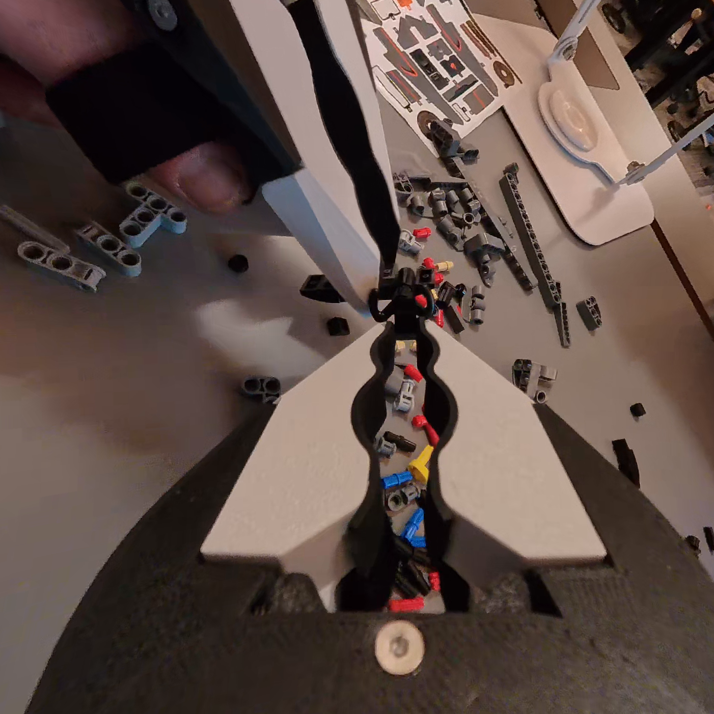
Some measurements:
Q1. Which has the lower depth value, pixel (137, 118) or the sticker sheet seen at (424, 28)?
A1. Pixel (137, 118) and the sticker sheet seen at (424, 28) differ in depth, and the closer of them is pixel (137, 118).

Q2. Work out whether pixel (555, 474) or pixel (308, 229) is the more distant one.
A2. Depth comparison of pixel (555, 474) and pixel (308, 229): the farther is pixel (308, 229).

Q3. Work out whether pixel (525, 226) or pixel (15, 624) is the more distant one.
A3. Of the two, pixel (525, 226) and pixel (15, 624), the farther is pixel (525, 226).

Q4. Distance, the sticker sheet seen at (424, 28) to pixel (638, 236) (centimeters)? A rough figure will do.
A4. A string stretched from the sticker sheet seen at (424, 28) to pixel (638, 236) would measure 26 cm.

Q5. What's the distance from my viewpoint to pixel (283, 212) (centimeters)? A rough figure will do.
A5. Pixel (283, 212) has a depth from the camera of 12 cm.

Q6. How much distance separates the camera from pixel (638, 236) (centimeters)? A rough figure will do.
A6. Seen from the camera, pixel (638, 236) lies at a depth of 37 cm.

